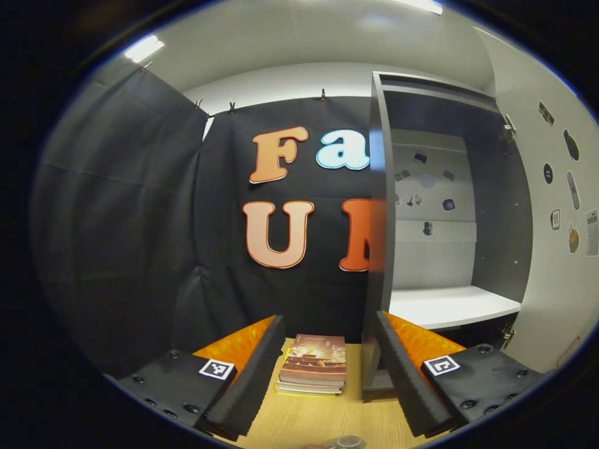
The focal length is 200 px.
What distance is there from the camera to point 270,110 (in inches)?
37.87

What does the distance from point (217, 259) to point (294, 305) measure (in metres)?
0.447

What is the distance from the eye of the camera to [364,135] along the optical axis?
819 millimetres

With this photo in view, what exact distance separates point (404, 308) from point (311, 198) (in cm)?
60.1

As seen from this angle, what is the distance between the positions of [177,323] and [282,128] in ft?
3.932

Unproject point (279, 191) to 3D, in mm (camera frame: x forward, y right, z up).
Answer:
(871, -92, 164)

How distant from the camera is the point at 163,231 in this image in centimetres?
72.0

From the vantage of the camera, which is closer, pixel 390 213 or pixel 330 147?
pixel 390 213

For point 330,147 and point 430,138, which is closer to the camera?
point 430,138

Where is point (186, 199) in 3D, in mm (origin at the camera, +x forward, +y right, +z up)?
(856, -556, 138)

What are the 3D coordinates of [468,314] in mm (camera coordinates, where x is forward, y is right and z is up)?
(249, 327, -208)

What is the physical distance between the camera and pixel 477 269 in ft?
1.488

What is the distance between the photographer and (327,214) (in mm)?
795

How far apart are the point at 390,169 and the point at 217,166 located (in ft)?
2.937

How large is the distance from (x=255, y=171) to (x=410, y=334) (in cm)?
94.8

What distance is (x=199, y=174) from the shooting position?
0.921 m

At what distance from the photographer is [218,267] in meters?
0.915

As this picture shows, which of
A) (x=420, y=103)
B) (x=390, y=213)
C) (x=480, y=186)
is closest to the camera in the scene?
(x=390, y=213)

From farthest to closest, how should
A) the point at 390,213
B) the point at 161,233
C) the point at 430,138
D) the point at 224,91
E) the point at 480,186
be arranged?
1. the point at 224,91
2. the point at 161,233
3. the point at 430,138
4. the point at 480,186
5. the point at 390,213

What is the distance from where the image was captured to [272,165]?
89.9 centimetres

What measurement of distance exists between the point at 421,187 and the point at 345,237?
36.1 centimetres

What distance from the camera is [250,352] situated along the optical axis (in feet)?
0.296

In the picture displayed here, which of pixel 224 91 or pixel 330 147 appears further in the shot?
pixel 224 91
